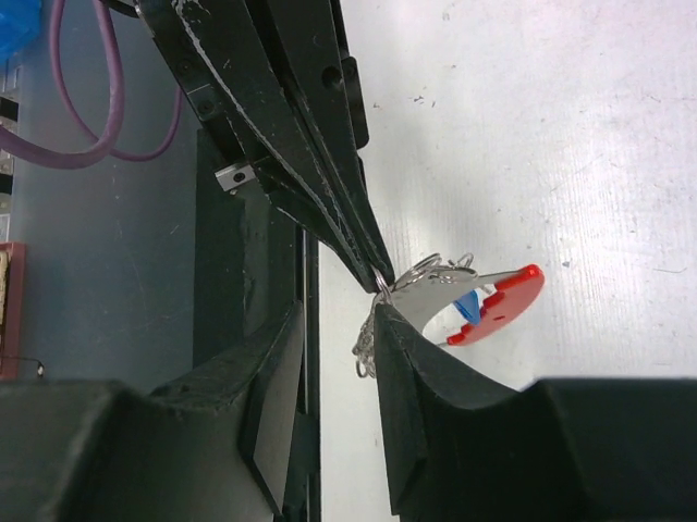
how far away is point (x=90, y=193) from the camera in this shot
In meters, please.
0.58 m.

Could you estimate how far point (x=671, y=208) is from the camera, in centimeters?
32 cm.

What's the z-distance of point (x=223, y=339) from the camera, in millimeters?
465 mm.

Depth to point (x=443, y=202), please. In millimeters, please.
387 mm.

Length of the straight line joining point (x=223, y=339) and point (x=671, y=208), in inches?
17 in.

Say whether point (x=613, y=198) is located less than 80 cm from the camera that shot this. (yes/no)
Yes.

